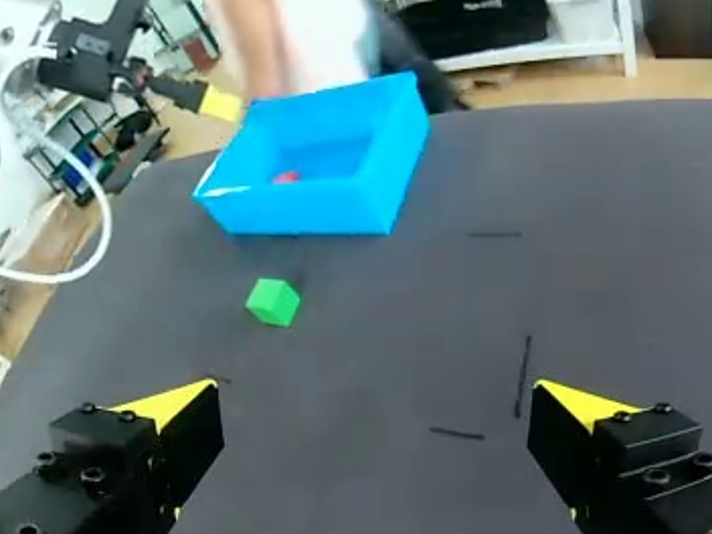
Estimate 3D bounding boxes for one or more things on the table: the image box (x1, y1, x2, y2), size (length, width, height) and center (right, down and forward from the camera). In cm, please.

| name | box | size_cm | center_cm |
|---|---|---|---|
| green cube | [245, 279, 299, 328] | [3.3, 3.3, 2.7] | [-7.0, 3.5, 37.5] |

